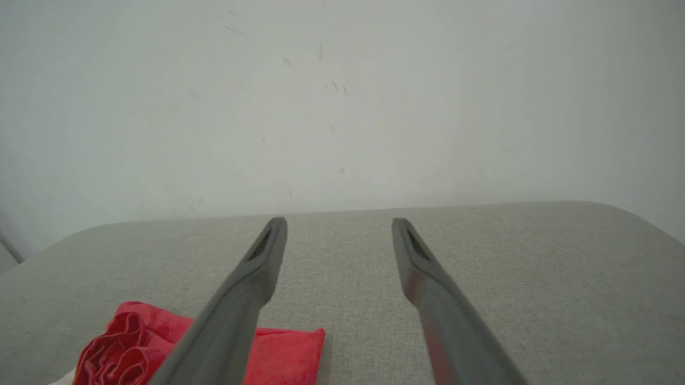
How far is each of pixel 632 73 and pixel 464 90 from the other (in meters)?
0.263

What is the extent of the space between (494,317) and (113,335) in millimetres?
329

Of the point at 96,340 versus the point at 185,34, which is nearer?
the point at 96,340

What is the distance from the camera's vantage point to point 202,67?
477mm

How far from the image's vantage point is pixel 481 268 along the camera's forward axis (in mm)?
284

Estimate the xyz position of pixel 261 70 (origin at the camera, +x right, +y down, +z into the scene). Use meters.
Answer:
(-0.143, -0.215, 0.467)

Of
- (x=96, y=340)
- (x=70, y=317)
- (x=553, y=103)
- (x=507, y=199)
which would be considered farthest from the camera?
(x=507, y=199)

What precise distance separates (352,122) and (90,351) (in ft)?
1.466

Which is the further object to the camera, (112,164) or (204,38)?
(112,164)

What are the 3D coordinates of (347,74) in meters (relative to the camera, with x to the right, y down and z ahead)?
(0.010, -0.201, 0.453)

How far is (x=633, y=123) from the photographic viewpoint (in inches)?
16.65

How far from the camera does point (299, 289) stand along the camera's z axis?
0.286 meters

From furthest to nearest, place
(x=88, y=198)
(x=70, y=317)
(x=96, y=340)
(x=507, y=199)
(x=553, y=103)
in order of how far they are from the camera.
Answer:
(x=88, y=198) > (x=507, y=199) > (x=553, y=103) > (x=70, y=317) > (x=96, y=340)

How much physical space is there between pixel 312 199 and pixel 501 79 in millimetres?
412

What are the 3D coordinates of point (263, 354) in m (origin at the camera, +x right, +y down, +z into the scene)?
(-0.065, 0.137, 0.217)

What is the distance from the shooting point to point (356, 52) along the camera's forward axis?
1.430ft

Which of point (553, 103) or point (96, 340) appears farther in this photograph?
point (553, 103)

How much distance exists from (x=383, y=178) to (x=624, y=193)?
46.0 cm

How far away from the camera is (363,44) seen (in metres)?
0.429

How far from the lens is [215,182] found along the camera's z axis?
0.590 meters

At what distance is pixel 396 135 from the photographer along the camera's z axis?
1.617 feet

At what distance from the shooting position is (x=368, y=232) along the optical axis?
377 millimetres

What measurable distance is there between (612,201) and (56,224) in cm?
139.3
